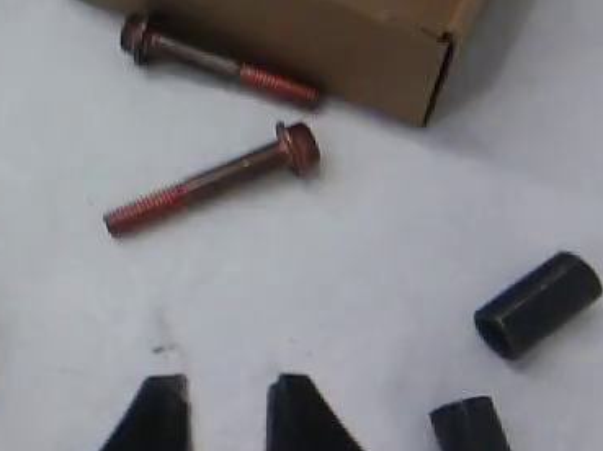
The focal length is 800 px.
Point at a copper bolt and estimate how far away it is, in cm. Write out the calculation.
Pixel: (296, 151)
Endpoints: (133, 231), (313, 137)
Size in the image = √((313 - 133)² + (231 - 137)²) = 203 px
True size ≈ 6.7 cm
Depth = focal length · true size / size in the image = 800 · 6.7 / 203 = 26.4 cm
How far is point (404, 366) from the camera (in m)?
0.24
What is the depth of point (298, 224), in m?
0.27
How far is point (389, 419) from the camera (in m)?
0.24
